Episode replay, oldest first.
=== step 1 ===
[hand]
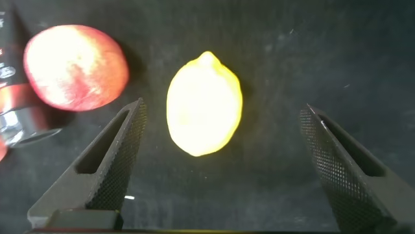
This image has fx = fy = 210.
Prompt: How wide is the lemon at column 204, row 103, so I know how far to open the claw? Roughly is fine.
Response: 3 inches

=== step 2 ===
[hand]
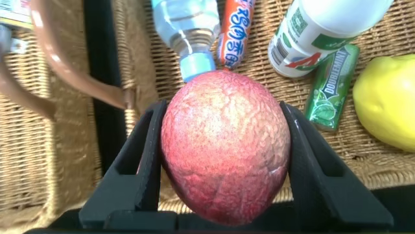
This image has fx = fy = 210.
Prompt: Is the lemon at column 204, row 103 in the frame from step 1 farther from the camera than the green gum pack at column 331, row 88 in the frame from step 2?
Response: nope

